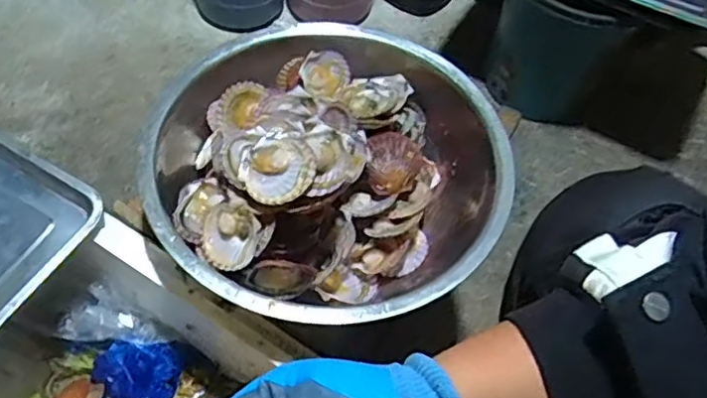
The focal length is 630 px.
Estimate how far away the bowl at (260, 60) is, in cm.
66.9
